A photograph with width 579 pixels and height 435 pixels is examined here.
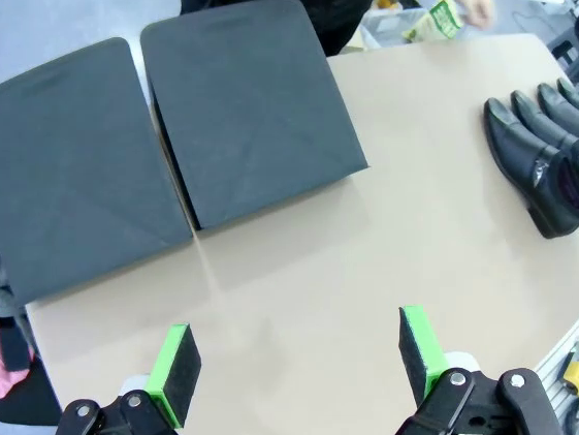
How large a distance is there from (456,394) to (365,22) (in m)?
1.941

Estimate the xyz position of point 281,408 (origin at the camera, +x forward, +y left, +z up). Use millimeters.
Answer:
(401, 10, -224)

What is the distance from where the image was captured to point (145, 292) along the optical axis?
0.413 m

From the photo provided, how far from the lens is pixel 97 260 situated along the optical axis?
356mm

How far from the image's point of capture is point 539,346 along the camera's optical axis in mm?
487

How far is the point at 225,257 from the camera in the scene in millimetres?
445

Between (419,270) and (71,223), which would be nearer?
(71,223)

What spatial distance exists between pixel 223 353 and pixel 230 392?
4.6cm

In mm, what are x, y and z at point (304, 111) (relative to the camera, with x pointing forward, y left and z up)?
(431, -18, 126)

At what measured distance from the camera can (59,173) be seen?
348 mm

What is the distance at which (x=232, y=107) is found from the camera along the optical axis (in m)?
0.406

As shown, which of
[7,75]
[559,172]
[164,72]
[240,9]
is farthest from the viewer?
[7,75]

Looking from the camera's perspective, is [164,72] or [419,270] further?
[419,270]

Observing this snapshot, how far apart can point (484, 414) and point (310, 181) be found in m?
0.359

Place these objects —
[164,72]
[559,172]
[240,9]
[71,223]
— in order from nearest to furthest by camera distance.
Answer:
1. [71,223]
2. [164,72]
3. [240,9]
4. [559,172]

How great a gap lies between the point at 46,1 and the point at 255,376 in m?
2.332

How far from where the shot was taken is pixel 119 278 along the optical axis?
412mm

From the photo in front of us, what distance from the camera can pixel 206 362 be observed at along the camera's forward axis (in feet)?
1.321

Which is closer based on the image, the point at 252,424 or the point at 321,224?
the point at 252,424

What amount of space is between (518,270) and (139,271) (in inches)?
21.89

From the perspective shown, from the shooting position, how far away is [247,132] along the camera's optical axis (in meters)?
0.410

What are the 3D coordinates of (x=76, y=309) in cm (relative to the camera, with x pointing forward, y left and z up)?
(39.0, 25.5, -11.0)

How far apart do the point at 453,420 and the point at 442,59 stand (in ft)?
2.307
